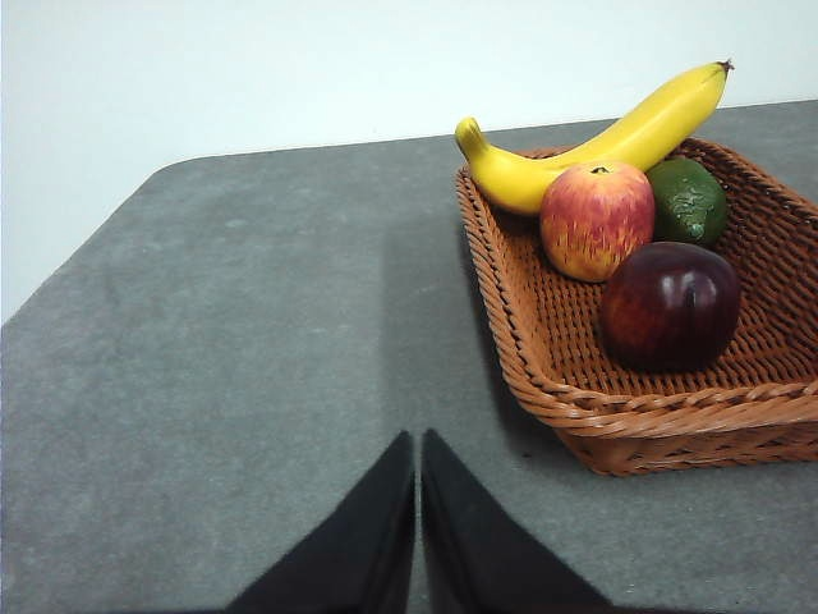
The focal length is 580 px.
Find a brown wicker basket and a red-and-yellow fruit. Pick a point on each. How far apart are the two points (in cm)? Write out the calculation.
Brown wicker basket: pixel (745, 409), depth: about 20.4 cm
Red-and-yellow fruit: pixel (597, 210), depth: about 34.0 cm
Offset across the image: about 9.3 cm
Depth offset = 34.0 - 20.4 = 13.6 cm
Straight-line distance = sqrt(offset across the image^2 + depth offset^2) = sqrt(9.3^2 + 13.6^2) = 16.5 cm
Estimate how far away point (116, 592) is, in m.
0.229
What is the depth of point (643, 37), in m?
0.675
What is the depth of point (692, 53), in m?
0.688
